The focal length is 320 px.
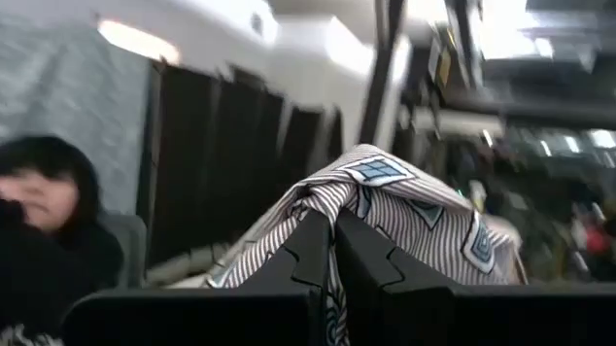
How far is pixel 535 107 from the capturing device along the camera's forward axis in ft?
11.291

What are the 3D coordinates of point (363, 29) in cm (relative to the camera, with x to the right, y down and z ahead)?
(44.8, -115.2, 254.1)

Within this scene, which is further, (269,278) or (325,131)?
(325,131)

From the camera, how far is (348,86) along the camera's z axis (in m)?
2.541

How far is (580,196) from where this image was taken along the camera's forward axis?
3.312 metres

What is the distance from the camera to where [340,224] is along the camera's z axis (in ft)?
0.282

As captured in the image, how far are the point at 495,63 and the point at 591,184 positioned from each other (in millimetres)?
1592

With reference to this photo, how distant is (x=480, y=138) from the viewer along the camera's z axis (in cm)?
358.3

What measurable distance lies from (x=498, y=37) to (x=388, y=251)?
3897 millimetres

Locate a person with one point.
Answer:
(36, 216)

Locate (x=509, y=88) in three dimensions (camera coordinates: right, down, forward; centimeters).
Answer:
(222.4, -92.8, 349.7)

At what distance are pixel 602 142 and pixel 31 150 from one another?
4498 millimetres

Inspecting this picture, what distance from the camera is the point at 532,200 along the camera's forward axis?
3447mm

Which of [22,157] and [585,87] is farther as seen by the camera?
[585,87]

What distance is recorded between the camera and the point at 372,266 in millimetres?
66

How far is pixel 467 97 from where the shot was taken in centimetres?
355.3

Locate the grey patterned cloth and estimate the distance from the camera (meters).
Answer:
[358,180], 0.105 meters

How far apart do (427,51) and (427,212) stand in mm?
3496
